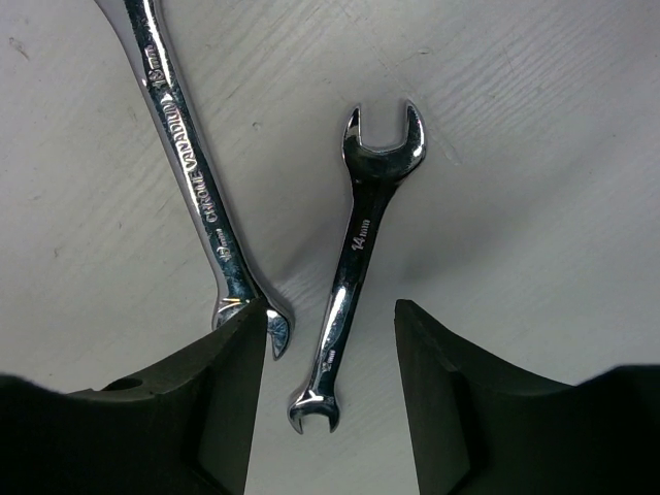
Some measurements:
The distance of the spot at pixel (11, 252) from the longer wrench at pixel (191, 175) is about 81 mm.
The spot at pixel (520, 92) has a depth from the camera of 134 mm.
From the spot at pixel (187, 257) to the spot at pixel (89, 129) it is 56 mm.
